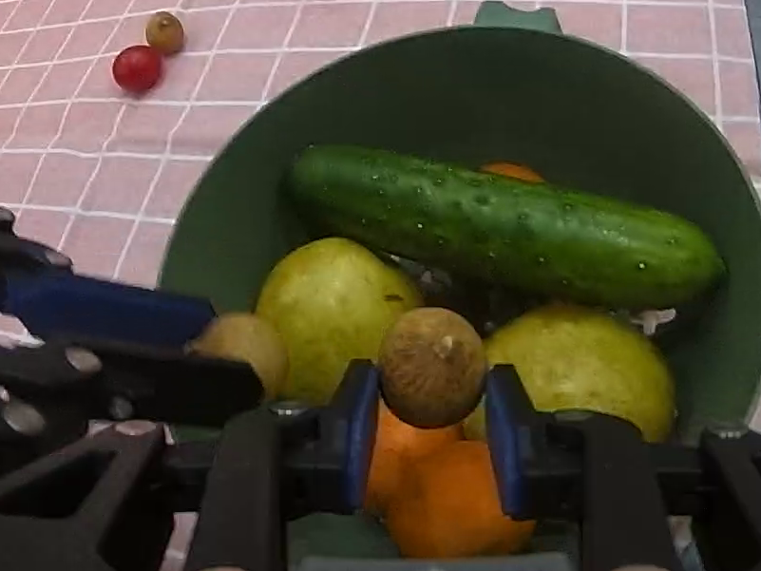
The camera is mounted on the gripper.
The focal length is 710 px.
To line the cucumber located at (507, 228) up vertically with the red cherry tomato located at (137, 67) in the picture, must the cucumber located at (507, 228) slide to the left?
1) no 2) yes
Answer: 2) yes
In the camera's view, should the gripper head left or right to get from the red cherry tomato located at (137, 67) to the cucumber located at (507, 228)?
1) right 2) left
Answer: 1) right
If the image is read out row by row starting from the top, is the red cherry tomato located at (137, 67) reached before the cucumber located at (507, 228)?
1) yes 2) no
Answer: 1) yes
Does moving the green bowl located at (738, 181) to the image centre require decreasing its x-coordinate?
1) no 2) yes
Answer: 2) yes
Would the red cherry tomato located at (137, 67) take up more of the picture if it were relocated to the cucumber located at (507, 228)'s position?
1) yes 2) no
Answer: 1) yes
